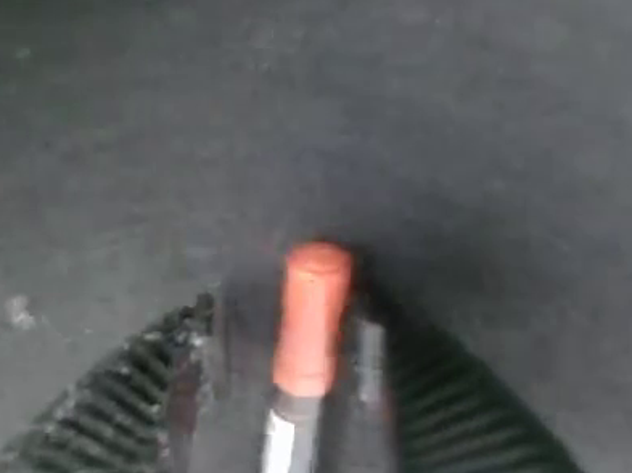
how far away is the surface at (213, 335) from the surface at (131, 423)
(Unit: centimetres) 2.6 cm or so.
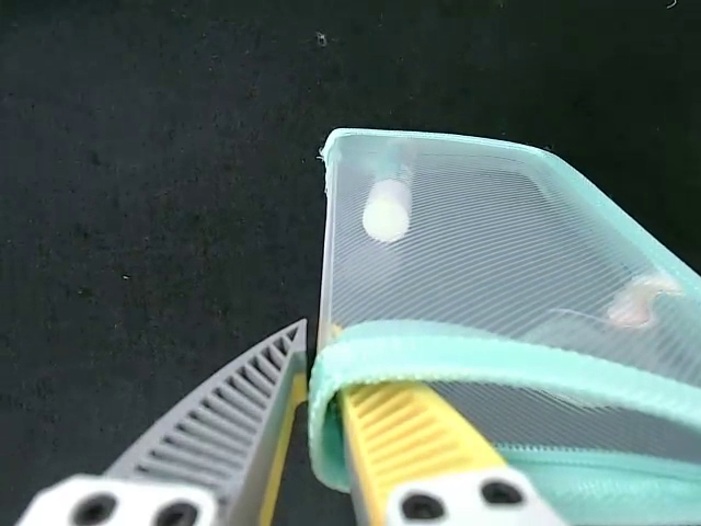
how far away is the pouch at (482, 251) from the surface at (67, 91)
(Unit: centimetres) 24.6 cm or so.
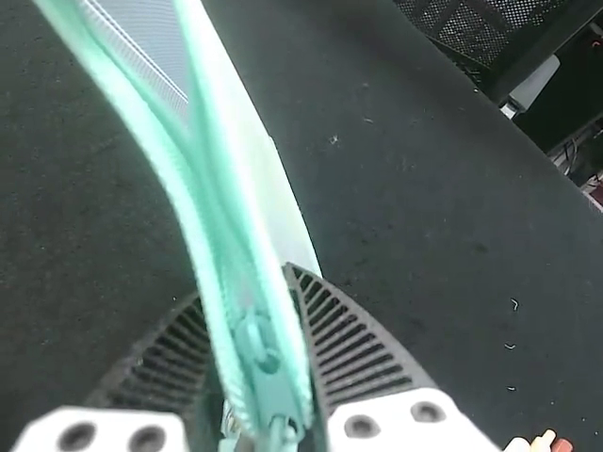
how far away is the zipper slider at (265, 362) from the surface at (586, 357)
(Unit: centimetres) 32.8 cm or so.
